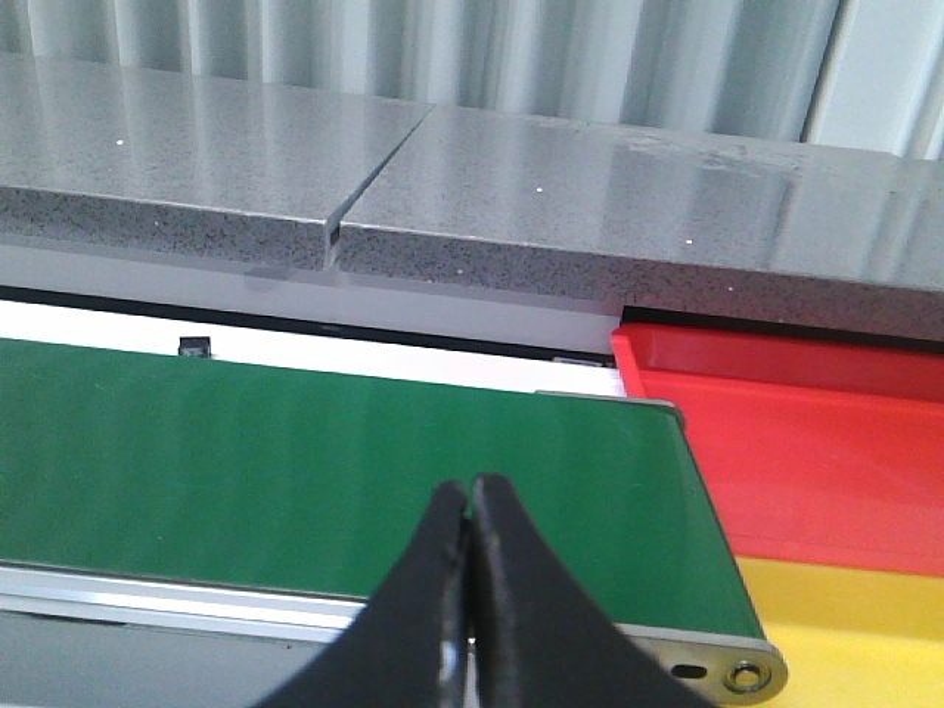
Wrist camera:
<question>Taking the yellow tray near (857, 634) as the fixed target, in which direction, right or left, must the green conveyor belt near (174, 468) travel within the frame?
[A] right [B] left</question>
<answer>A</answer>
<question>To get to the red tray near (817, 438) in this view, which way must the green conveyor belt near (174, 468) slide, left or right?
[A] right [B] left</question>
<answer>A</answer>
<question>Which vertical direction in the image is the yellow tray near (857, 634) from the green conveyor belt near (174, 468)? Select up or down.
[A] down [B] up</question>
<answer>A</answer>
